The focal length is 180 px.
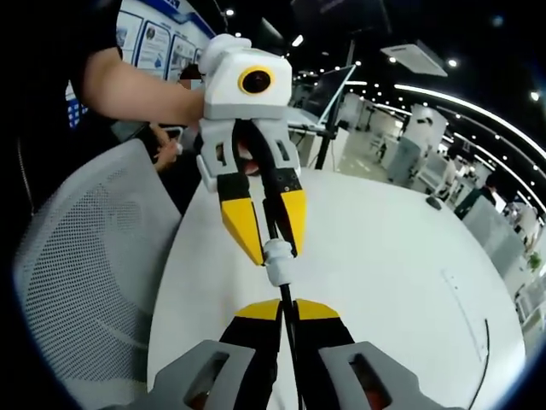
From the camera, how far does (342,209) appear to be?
430 mm

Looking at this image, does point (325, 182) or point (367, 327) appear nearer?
point (367, 327)

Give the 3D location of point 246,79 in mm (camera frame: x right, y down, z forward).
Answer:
(-26, -102, 109)

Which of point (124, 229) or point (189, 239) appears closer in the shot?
point (124, 229)

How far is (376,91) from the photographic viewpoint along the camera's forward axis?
4164 millimetres

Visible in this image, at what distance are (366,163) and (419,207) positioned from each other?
3.706 meters

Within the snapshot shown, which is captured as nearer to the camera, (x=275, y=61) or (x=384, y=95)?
(x=275, y=61)

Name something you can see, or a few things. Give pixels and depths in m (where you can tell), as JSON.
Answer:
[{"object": "cable", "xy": [287, 299]}, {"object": "gland", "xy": [278, 254], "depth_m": 0.118}]

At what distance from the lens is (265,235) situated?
31.0 cm

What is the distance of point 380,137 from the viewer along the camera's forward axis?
4176 millimetres

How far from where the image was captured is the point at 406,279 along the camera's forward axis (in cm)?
27.2

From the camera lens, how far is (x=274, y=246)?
121mm

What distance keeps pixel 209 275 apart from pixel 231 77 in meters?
0.231

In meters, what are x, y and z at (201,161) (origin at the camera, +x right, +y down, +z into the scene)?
(-0.062, -0.040, 0.130)

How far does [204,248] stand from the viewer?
260 millimetres

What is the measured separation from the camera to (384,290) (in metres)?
0.248

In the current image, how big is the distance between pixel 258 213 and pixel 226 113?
23.8 centimetres

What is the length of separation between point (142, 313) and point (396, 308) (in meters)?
0.376
